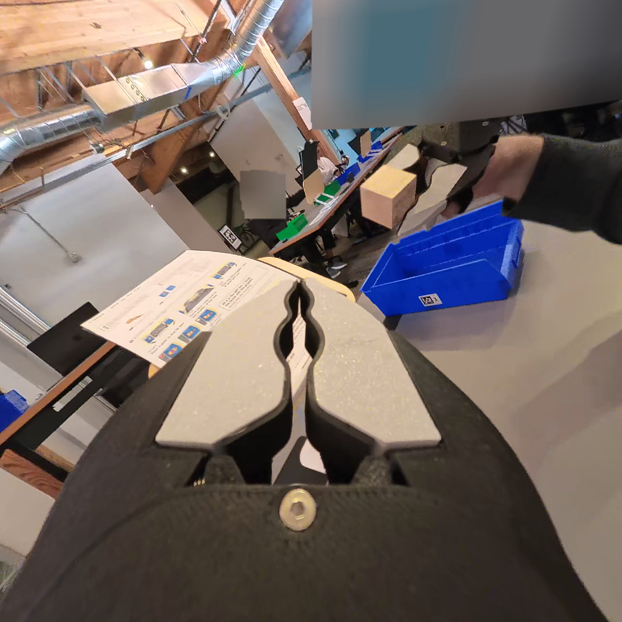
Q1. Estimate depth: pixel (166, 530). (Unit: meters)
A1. Around 0.05 m.

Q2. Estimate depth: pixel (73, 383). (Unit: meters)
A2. Around 1.35 m.

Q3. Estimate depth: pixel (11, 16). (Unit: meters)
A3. Around 2.18 m.

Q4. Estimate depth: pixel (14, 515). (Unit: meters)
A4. Around 2.70 m.

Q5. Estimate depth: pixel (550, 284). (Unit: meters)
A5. Around 0.52 m.

